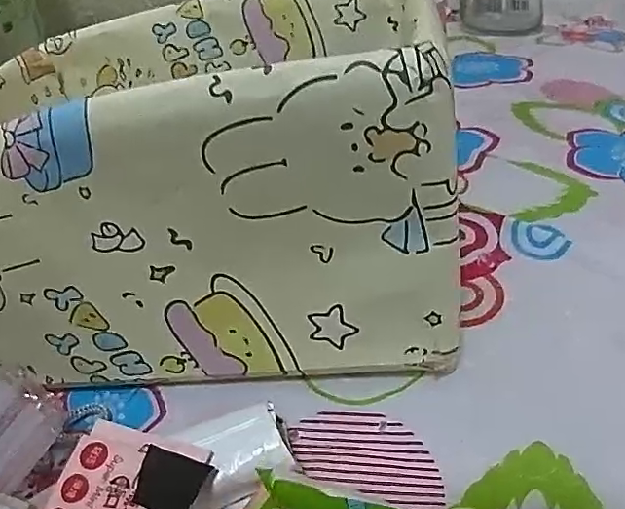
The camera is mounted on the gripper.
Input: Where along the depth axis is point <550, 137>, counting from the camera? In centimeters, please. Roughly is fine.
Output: 30 cm from the camera.
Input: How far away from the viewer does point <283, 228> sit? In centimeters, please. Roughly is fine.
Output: About 15 cm from the camera.
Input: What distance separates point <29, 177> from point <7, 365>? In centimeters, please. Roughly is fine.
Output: It's about 8 cm.
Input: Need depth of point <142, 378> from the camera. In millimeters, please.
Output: I'd say 184 mm.
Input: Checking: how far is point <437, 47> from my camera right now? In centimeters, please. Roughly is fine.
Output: Estimated at 12 cm.
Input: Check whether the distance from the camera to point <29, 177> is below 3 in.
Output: No.
